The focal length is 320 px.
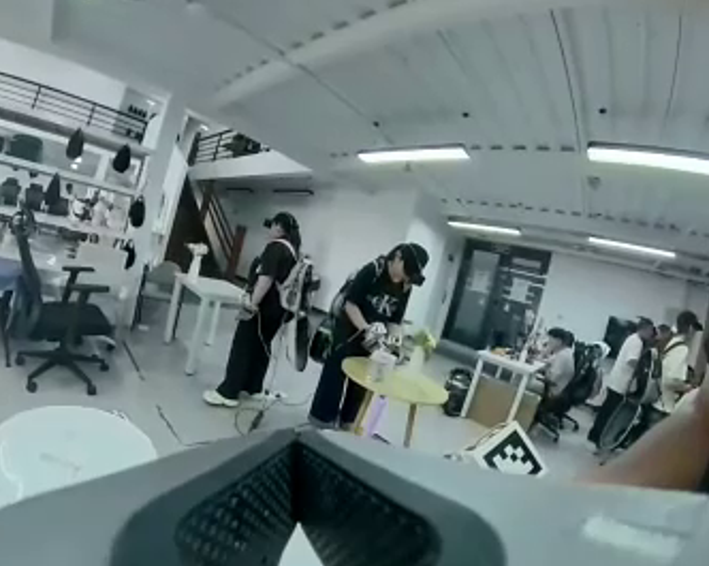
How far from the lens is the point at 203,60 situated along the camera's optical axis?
2.487 m

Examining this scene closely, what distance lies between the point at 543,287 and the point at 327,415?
14.626 feet

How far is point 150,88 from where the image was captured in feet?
8.654

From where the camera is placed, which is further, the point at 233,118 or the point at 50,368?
the point at 233,118

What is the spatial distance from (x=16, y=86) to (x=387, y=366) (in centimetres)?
924.6

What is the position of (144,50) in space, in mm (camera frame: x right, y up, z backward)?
(-1942, 2296, -2278)

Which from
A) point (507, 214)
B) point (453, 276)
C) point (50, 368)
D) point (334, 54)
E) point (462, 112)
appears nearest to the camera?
point (50, 368)

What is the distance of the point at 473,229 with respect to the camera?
5.275 metres

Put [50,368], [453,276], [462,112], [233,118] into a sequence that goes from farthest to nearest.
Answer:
[453,276] > [233,118] > [462,112] > [50,368]

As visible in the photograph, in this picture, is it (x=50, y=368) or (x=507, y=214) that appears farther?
(x=507, y=214)

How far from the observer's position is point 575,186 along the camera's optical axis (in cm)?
350.6

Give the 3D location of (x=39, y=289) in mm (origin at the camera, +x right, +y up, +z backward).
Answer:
(-1865, -54, -1382)

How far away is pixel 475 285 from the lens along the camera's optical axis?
217.06 inches

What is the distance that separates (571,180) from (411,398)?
3333 mm

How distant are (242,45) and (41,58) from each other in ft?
23.582

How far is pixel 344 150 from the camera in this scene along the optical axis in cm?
432.7

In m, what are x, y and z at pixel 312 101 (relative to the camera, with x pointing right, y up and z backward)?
(-0.382, 1.903, -3.090)

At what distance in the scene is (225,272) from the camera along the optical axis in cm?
505.1

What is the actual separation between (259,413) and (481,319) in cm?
428.4

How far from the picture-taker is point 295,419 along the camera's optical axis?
92.37 inches

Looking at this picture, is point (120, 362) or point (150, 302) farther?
point (150, 302)

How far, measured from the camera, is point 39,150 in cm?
180.3

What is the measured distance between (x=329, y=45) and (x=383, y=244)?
312.6 cm
